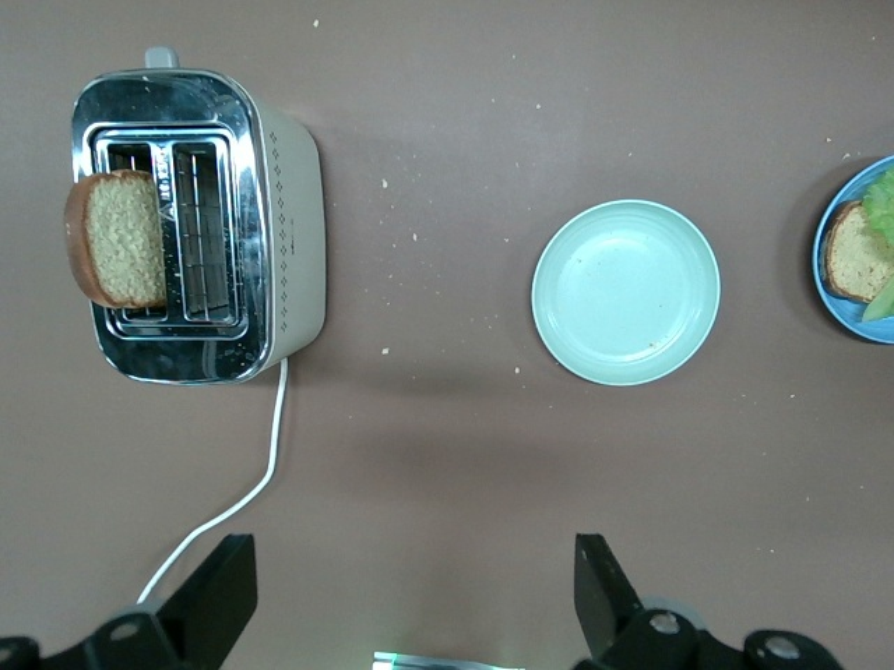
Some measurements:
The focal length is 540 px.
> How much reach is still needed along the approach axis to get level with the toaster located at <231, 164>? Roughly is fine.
Something like 11 inches.
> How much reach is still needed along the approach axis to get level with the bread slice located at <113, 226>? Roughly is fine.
Something like 10 inches.
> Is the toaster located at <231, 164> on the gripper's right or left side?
Left, judging by the image.
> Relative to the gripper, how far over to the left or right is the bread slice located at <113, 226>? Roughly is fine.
Something like 10 inches to the left.
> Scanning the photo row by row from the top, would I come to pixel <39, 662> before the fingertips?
No.
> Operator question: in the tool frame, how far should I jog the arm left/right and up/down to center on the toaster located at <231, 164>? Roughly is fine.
It's 6 inches to the left and 7 inches up.
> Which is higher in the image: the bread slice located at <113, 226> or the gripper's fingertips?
The bread slice located at <113, 226> is higher in the image.
